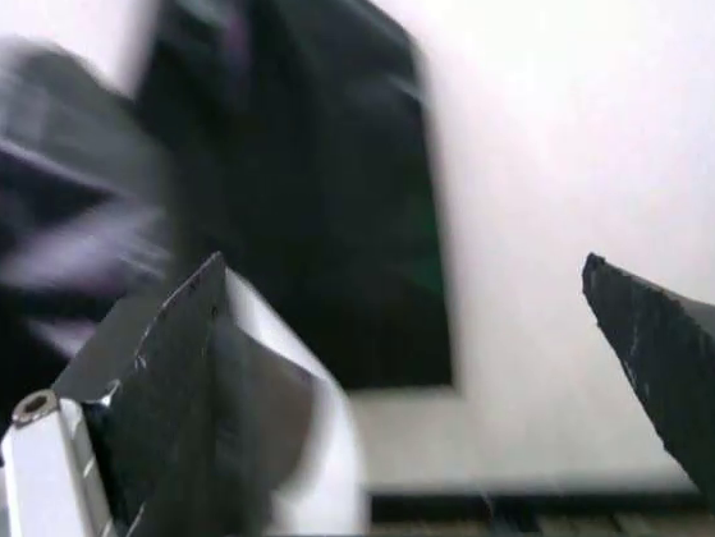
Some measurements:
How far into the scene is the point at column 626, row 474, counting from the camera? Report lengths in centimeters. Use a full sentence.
The point at column 626, row 474 appears at a camera distance of 44.6 cm.

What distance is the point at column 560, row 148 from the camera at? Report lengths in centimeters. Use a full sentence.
The range from the camera to the point at column 560, row 148 is 33.3 cm.

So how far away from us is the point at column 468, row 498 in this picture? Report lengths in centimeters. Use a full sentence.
Along the camera's viewing axis, the point at column 468, row 498 is 49.9 cm out.

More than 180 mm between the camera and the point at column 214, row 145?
Yes.

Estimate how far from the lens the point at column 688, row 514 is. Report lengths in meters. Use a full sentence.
The camera sees the point at column 688, row 514 at a depth of 0.450 m.

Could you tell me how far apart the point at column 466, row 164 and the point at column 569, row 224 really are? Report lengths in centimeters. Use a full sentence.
From the point at column 466, row 164 to the point at column 569, row 224 it is 9.8 cm.

